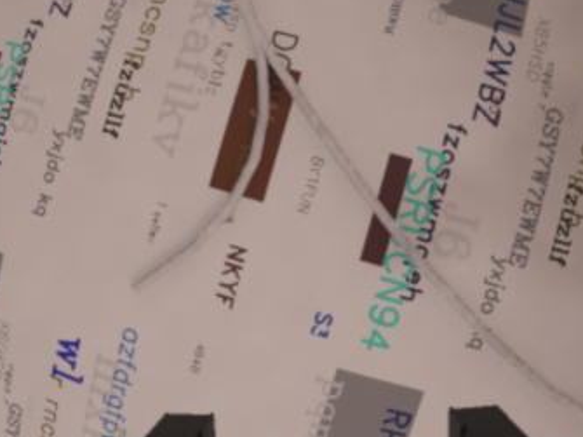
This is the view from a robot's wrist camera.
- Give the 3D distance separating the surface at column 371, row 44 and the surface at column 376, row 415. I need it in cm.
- The surface at column 371, row 44 and the surface at column 376, row 415 are 22.9 cm apart.
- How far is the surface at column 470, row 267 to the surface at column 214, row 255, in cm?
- Going straight from the surface at column 470, row 267 to the surface at column 214, row 255 covers 15.5 cm.
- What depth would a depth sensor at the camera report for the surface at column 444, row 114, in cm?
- The camera's distance to the surface at column 444, row 114 comes out to 33.6 cm.
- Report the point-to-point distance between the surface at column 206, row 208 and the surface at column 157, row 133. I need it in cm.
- The direct distance between the surface at column 206, row 208 and the surface at column 157, row 133 works out to 5.7 cm.
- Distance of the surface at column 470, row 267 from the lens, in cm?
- The distance from the camera to the surface at column 470, row 267 is 33.5 cm.
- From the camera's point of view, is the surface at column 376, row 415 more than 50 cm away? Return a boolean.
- False
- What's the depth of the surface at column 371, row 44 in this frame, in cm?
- The surface at column 371, row 44 is at a depth of 34.0 cm.
